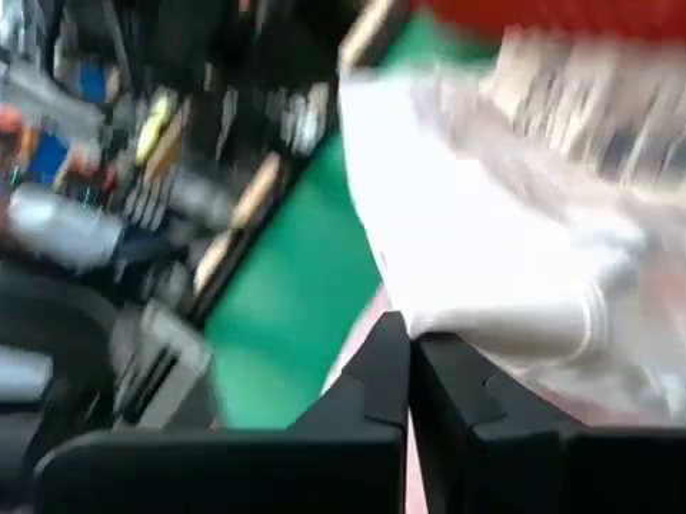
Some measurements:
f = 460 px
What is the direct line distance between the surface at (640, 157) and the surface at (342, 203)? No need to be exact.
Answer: 409 mm
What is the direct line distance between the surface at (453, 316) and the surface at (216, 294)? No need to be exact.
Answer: 864 mm
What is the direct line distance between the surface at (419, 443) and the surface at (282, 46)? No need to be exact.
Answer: 318 mm
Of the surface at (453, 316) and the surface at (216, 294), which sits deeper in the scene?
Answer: the surface at (216, 294)
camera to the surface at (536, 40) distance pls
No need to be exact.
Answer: 504 mm
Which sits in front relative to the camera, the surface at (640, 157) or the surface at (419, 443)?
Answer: the surface at (419, 443)
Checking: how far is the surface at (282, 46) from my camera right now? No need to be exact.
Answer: 336 mm
